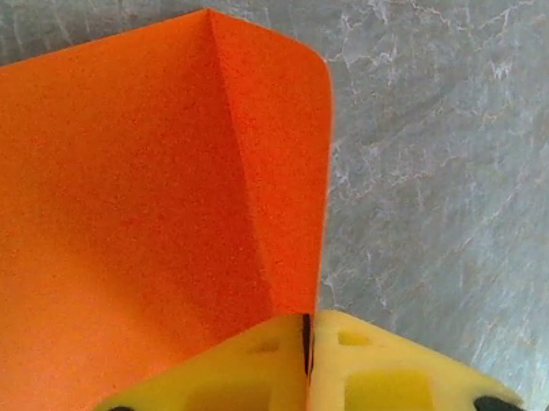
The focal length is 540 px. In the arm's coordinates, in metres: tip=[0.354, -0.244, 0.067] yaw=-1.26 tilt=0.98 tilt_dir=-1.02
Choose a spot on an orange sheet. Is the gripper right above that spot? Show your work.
Orange sheet: pixel (105, 206)
Spot straight below the gripper: (150, 266)
Offset right in the image ≈ -0.008 m
Offset up in the image ≈ 0.016 m
Image right, in the arm's axes = (cos(yaw), sin(yaw)) = (cos(-1.26), sin(-1.26)) = (0.306, -0.952)
Image up, in the arm's axes = (-sin(yaw), cos(yaw)) = (0.952, 0.306)
Move = offset right × image right + offset up × image up = -0.008 × (0.306, -0.952) + 0.016 × (0.952, 0.306) = (0.013, 0.013) m
Goal = tip + move = (0.354, -0.244) + (0.013, 0.013) = (0.367, -0.231) m
Distance to move = √(0.013² + 0.013²) = 0.018 m
Lined up (within 0.02 m)? 0.018 < 0.02, so yes
